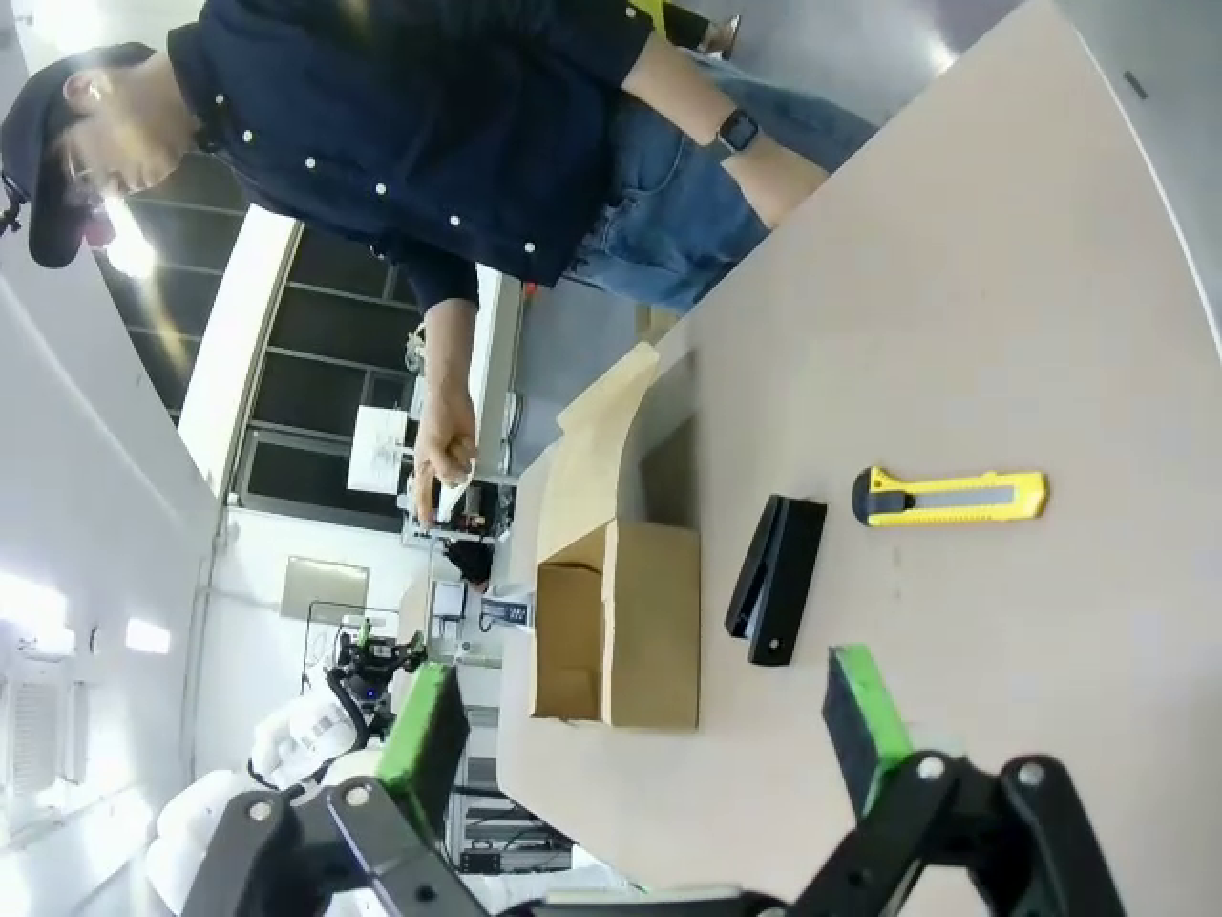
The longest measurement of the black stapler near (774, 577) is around 0.120 m.
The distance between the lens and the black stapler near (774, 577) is 0.461 m.
